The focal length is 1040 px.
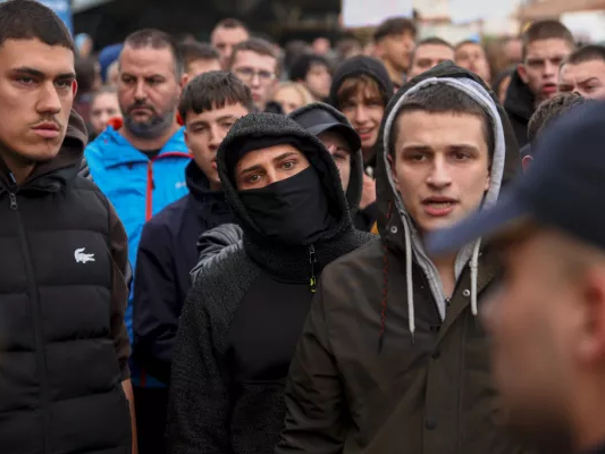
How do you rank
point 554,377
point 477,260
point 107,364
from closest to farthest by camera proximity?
point 554,377, point 477,260, point 107,364

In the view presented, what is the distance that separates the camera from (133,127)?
6.07 meters

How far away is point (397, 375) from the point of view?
10.1ft

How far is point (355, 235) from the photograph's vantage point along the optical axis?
4088 mm

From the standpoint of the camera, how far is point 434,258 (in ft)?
10.6

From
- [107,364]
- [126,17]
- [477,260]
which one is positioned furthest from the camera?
[126,17]

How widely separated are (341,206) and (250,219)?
363mm

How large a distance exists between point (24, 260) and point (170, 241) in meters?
1.48

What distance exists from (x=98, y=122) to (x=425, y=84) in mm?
6451

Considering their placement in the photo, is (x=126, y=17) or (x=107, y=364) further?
(x=126, y=17)

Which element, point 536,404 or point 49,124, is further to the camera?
point 49,124

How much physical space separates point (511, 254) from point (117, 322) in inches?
105

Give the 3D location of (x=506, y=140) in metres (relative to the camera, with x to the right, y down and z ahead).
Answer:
(0.68, -0.29, 3.47)

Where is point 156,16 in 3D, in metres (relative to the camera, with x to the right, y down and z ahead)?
(-3.89, -5.60, 27.66)

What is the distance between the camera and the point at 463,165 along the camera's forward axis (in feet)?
11.0

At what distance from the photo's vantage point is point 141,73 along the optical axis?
6.34m

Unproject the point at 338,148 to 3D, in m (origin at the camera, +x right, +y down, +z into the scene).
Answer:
(0.18, -0.39, 5.14)

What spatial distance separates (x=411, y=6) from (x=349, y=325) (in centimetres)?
913

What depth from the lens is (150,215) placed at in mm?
5675

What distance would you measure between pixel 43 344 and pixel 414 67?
18.8 ft

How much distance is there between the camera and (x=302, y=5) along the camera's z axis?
28.9 metres

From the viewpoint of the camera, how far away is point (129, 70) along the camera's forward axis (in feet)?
20.9

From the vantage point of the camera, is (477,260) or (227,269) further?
(227,269)
